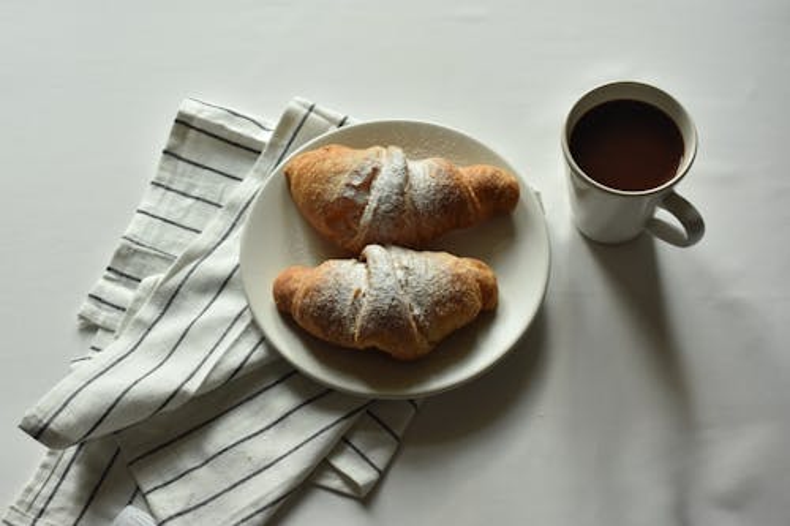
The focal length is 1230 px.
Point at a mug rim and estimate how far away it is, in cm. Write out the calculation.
Pixel: (661, 92)
Edge pixels: (563, 128), (695, 147)
Size in the image = sqrt((695 - 563)**2 + (147 - 128)**2) = 133 px
True size ~ 8.6 cm
Distance = focal length * true size / size in the image = 1230 * 8.6 / 133 = 79.5 cm
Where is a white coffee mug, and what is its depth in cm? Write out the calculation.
Pixel: (639, 204)
Edge pixels: (618, 82), (639, 234)
Size in the image = sqrt((639 - 618)**2 + (234 - 82)**2) = 153 px
True size ~ 9.9 cm
Distance = focal length * true size / size in the image = 1230 * 9.9 / 153 = 79.6 cm
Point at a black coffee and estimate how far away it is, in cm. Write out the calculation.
Pixel: (628, 146)
Edge pixels: (571, 136), (681, 154)
Size in the image = sqrt((681 - 571)**2 + (154 - 136)**2) = 111 px
True size ~ 7.3 cm
Distance = focal length * true size / size in the image = 1230 * 7.3 / 111 = 80.9 cm
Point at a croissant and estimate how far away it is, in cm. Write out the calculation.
Pixel: (394, 195)
Edge pixels: (291, 191), (517, 199)
Size in the image = sqrt((517 - 291)**2 + (199 - 191)**2) = 226 px
True size ~ 14.7 cm
Distance = focal length * true size / size in the image = 1230 * 14.7 / 226 = 80.0 cm
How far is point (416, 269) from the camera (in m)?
0.783
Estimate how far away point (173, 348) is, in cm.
81.3
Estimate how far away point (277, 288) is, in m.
0.800
